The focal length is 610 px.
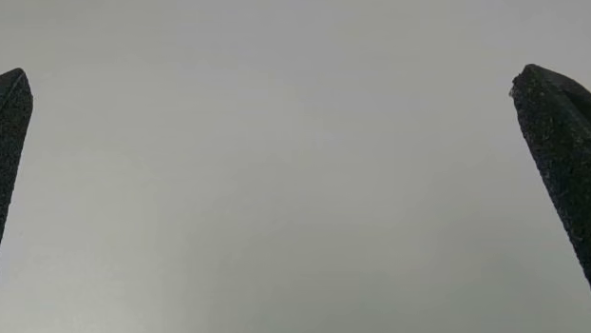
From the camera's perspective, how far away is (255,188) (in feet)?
0.931

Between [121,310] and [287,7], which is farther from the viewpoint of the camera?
[287,7]

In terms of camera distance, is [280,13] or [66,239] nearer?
[66,239]

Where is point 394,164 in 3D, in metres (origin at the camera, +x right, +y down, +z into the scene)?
(0.045, -0.002, 0.293)

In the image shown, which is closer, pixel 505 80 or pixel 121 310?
pixel 121 310

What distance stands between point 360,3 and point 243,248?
18.9cm

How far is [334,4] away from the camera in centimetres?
37.9

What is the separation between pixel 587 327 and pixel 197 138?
0.182 meters

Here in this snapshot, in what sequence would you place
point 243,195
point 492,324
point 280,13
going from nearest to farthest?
point 492,324 → point 243,195 → point 280,13

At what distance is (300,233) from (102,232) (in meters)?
0.087

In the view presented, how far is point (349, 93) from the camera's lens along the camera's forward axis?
325 mm

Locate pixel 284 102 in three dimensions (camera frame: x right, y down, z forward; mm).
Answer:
(-6, -34, 321)

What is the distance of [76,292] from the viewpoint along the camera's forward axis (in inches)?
9.78

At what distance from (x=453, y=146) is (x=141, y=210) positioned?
150mm

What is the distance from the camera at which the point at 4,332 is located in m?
0.237

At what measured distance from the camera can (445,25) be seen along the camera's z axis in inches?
14.27

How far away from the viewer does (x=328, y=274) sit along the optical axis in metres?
0.254

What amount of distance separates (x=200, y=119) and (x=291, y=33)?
0.084 meters

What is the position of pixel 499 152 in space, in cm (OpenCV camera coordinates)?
(9.4, -0.7, 29.7)

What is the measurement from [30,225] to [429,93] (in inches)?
8.15

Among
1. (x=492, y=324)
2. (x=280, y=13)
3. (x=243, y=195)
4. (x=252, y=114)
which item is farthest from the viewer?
(x=280, y=13)

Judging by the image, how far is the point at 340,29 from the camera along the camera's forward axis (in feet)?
1.185

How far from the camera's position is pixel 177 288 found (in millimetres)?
250
